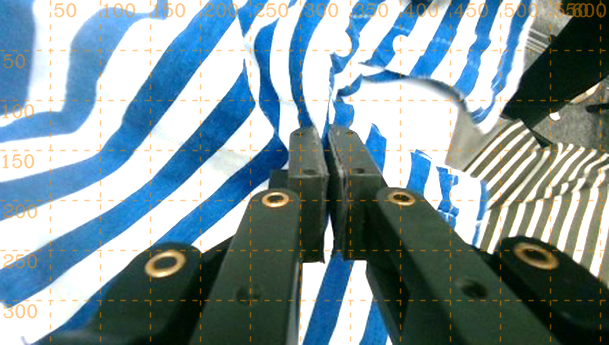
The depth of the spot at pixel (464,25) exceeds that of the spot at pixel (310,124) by 2.6 centimetres.
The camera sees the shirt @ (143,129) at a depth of 12.2 centimetres.
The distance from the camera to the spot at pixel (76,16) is 11.2 centimetres.
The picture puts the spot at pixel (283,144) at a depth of 11.8 centimetres.
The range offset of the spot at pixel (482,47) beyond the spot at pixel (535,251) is 8.2 centimetres.
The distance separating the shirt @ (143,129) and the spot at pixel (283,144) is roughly 5.6 centimetres.
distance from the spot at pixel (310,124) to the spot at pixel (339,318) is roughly 7.1 centimetres
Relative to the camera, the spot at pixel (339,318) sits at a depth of 11.2 centimetres.
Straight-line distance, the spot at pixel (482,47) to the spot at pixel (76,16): 16.8 centimetres.
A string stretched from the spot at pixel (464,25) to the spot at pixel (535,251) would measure 12.0 centimetres.
